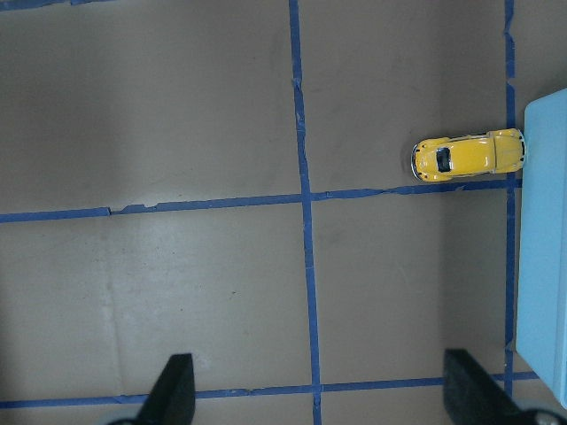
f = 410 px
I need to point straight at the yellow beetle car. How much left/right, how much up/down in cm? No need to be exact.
To center the yellow beetle car on the tool axis, the gripper moves 15 centimeters to the right and 8 centimeters up.

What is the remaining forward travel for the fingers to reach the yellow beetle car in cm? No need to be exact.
Measured along the approach axis, the fingertips are short of the yellow beetle car by 30 centimeters.

